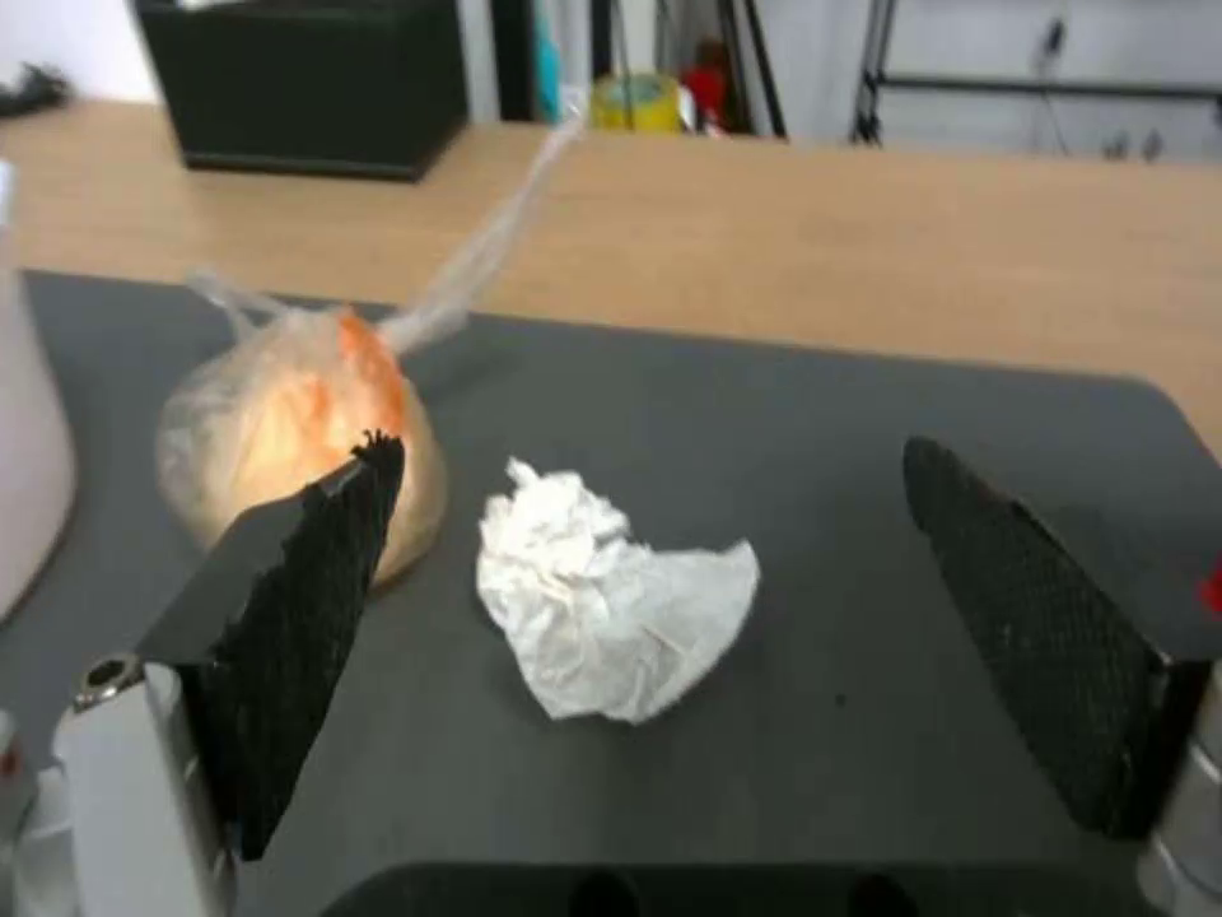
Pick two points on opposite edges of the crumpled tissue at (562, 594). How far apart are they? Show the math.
True size ≈ 8.6 cm
Edge pixels: (476, 560), (720, 658)
Size in pixels = sqrt((720 - 476)^2 + (658 - 560)^2) = 263 px
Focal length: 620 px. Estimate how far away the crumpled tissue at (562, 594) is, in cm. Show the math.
Distance = focal length * true size / size in pixels = 620 * 8.6 / 263 = 20.3 cm
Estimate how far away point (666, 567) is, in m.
0.217
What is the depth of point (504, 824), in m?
0.176
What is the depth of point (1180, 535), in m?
0.250
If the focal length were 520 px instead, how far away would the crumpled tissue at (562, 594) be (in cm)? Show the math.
Distance = focal length * true size / size in pixels = 520 * 8.6 / 263 = 17.0 cm
